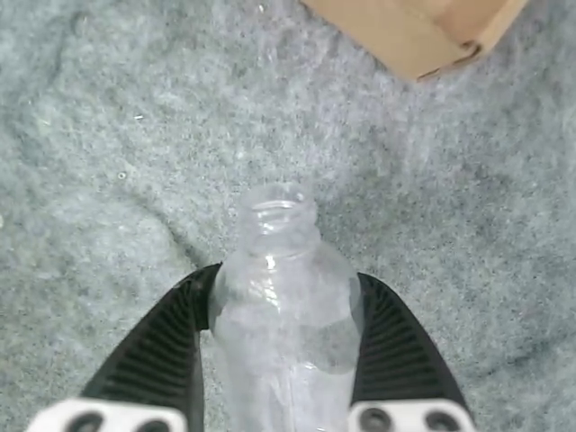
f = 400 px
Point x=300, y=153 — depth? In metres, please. 0.163
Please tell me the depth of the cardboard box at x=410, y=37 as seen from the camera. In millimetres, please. 120
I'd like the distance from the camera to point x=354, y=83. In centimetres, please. 15.9
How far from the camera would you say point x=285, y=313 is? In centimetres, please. 11.3
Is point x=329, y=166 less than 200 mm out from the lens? Yes.
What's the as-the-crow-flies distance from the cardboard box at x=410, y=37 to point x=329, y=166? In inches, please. 2.3
